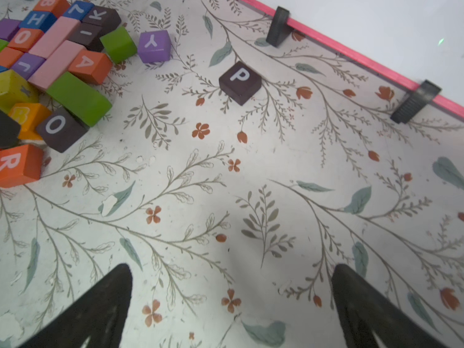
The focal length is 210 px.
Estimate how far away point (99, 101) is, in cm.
20.0
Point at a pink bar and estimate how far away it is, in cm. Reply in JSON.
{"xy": [55, 66], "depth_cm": 22.2}
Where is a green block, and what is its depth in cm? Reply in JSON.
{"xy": [84, 101], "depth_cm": 20.0}
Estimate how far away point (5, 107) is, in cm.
20.0
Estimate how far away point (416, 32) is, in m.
0.159
